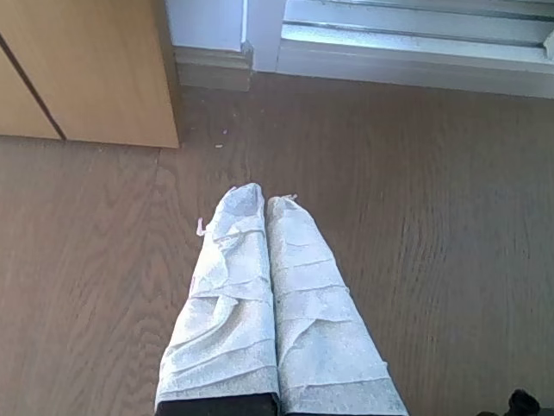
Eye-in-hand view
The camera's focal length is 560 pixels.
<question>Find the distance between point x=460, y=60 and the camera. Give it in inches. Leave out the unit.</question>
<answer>32.3</answer>
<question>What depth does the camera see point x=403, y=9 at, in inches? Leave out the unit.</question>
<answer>32.4</answer>
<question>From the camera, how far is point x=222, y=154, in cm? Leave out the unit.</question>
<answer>80.7</answer>
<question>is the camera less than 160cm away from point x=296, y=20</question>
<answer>Yes.</answer>
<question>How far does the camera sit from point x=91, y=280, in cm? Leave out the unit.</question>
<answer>72.7</answer>
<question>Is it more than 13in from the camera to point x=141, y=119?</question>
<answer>Yes.</answer>
